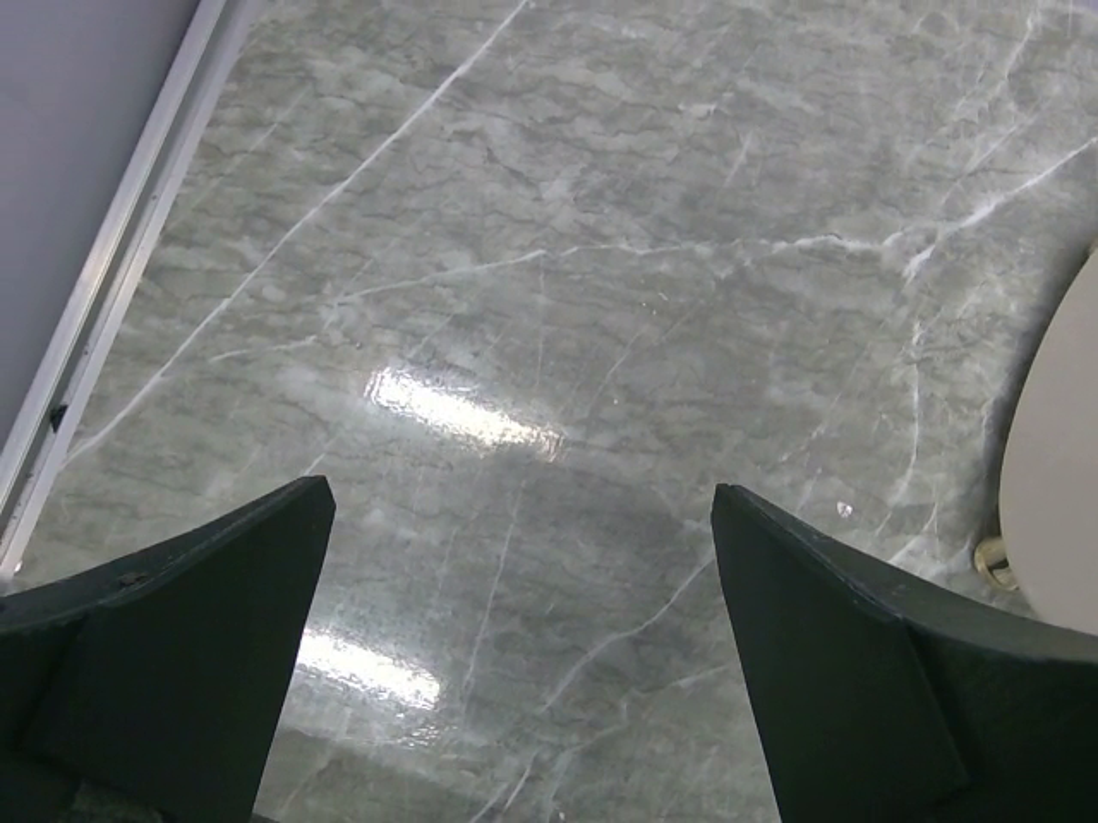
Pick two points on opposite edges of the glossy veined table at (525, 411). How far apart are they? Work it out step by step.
Physical span ≈ 40.6 cm
Opposite edges: (86, 411), (1004, 411)
Span in pixels = 1004 - 86 = 918 px
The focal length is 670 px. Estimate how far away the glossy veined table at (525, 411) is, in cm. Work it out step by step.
Distance = focal length · physical span / span in pixels = 670 · 40.6 / 918 = 29.6 cm
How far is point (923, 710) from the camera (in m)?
0.07
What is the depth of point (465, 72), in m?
0.30
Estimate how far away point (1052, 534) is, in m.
0.27
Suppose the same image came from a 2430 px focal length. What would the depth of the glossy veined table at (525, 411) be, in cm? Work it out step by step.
Distance = focal length · physical span / span in pixels = 2430 · 40.6 / 918 = 107.5 cm
